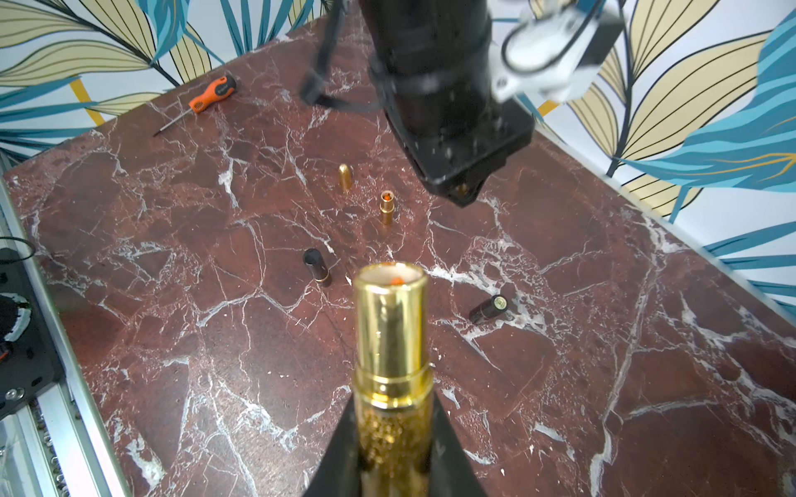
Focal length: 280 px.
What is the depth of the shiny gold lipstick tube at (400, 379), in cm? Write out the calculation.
Physical size ≈ 1.8 cm
Edges: (353, 380), (432, 379)
Apparent size = √((432 − 353)² + (380 − 379)²) = 79 px
Depth = focal length × physical size ÷ apparent size = 280 × 1.8 ÷ 79 = 6.4 cm
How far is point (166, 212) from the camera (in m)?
0.407
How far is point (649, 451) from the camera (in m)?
0.314
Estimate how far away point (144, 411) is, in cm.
31.2
